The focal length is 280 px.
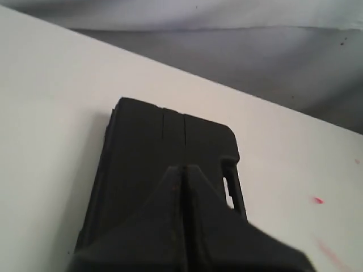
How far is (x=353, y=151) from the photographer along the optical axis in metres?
0.745

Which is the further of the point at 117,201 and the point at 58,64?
the point at 58,64

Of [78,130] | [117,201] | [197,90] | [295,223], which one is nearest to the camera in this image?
[117,201]

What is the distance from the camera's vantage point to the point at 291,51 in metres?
0.898

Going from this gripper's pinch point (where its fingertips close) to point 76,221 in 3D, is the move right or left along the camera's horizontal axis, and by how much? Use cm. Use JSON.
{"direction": "left", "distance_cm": 12.6}

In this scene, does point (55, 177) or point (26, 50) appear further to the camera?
point (26, 50)

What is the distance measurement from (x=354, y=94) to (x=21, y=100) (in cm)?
107.3

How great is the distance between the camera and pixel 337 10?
79.8cm

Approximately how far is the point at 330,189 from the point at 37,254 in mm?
554

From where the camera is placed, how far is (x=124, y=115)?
1.320ft

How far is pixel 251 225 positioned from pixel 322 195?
0.576 metres

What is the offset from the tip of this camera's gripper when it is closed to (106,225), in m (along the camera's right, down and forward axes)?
(-0.076, 0.071, 0.163)

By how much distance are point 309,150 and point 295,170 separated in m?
0.103

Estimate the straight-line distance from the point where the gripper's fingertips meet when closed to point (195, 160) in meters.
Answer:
0.287

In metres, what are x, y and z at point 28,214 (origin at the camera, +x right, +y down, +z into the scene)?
(-0.173, 0.104, 0.322)

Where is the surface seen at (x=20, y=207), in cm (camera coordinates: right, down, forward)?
(-18.3, 9.7, 32.3)

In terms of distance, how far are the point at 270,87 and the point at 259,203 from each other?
2.047 ft

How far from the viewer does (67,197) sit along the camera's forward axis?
1.155 feet

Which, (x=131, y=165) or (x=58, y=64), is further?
(x=58, y=64)

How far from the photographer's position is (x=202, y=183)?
0.099 m

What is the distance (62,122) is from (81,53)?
184 mm

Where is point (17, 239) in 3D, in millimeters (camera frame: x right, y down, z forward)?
(-174, 125, 301)

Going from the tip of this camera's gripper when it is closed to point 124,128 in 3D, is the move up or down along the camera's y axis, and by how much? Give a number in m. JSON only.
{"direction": "up", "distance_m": 0.025}

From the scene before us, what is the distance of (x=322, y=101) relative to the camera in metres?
1.064

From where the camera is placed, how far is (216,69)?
93.5 cm

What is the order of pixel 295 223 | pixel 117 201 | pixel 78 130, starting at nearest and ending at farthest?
1. pixel 117 201
2. pixel 78 130
3. pixel 295 223

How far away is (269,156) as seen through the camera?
57.9 cm
